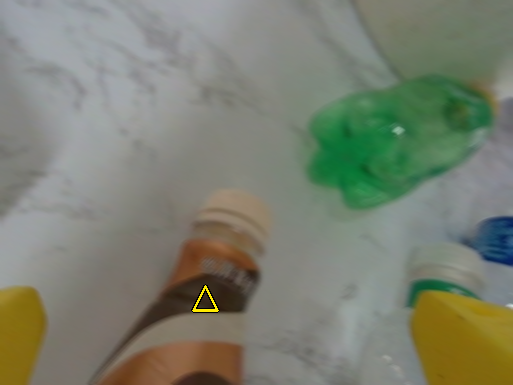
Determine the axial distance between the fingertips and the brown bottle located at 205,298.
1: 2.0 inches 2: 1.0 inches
2
